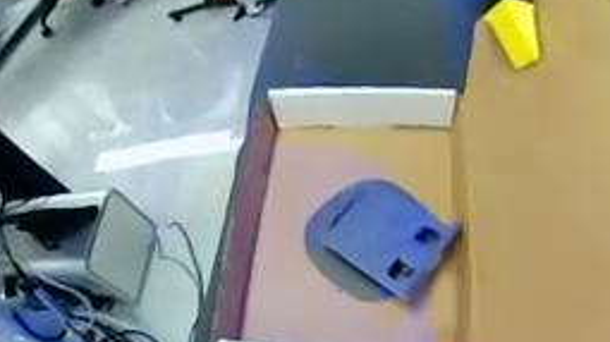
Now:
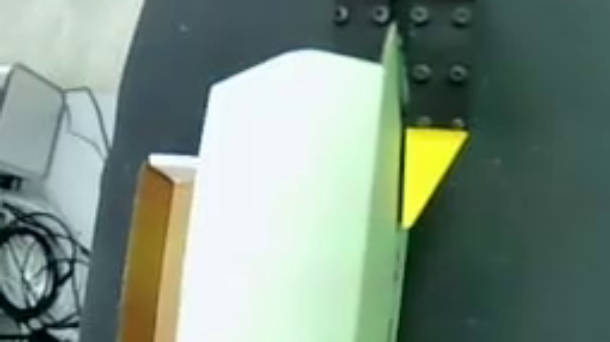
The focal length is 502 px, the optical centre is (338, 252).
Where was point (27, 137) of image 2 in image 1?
[121, 261]
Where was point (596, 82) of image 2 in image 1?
hidden
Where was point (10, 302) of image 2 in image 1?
out of view
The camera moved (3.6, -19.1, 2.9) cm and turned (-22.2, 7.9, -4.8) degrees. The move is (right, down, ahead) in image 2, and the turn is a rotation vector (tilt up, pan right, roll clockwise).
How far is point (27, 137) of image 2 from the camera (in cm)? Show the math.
Same point in image 1: (121, 261)
Lens distortion: too large to triangulate
Depth by eye ≈ 92.8 cm
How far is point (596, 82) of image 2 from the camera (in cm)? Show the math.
Same point in image 1: hidden, so can't triangulate
Depth by eye ≈ 28.6 cm
